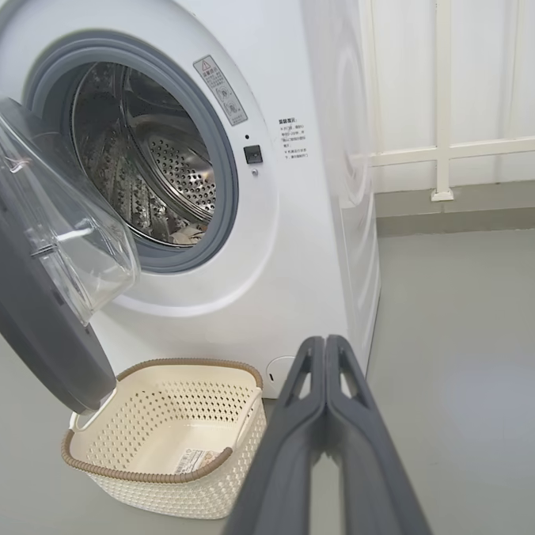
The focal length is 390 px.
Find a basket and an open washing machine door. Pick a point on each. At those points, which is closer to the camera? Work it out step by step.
Basket: pixel (179, 497), depth ≈ 47.2 cm
Open washing machine door: pixel (4, 260), depth ≈ 24.6 cm
Comparison: 24.6 < 47.2
Closer to the camera: open washing machine door
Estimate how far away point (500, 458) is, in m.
0.54
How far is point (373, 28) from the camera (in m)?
1.05
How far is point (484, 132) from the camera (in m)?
1.14
